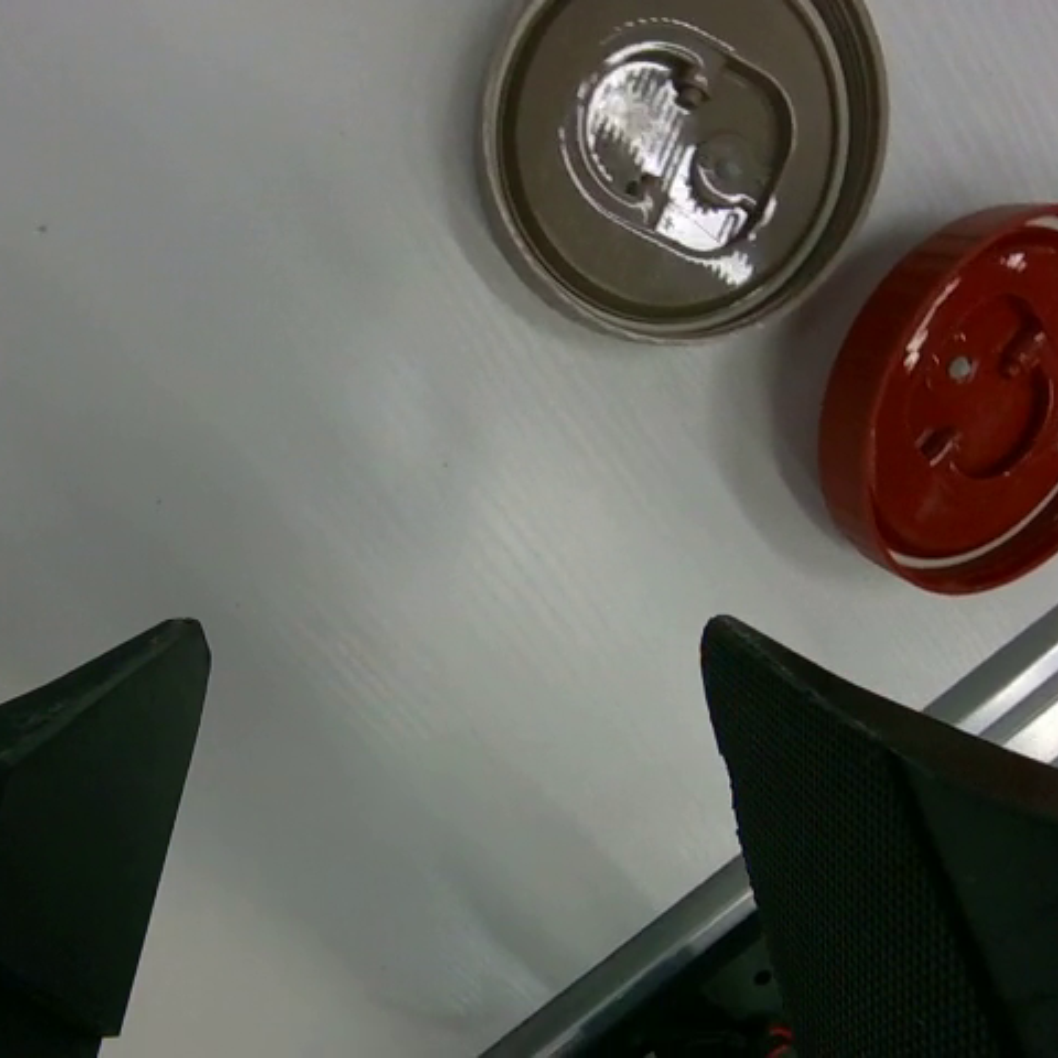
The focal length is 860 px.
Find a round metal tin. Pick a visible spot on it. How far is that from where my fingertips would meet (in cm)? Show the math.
Where the fingertips would meet: pixel (446, 641), depth: about 14.9 cm
Round metal tin: pixel (682, 153), depth: about 24.6 cm
Ahead = object depth - fingertip depth = 24.6 - 14.9 = 9.7 cm
Right of the fingertips: about 6.8 cm
Down from the fingertips: about -12.8 cm
Straight-line distance = sqrt(ahead^2 + right^2 + down^2) = sqrt(9.7^2 + 6.8^2 + (-12.8)^2) = 17.4 cm
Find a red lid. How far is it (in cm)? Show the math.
Location: (981, 395)
Edge pixels: (977, 214), (977, 589)
Size in pixels = 589 - 214 = 375 px
Physical size: about 11.5 cm
Depth = focal length * physical size / size in pixels = 860 * 11.5 / 375 = 26.4 cm
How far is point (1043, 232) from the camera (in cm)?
23.8
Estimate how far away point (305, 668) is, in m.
0.268
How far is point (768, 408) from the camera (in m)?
0.271
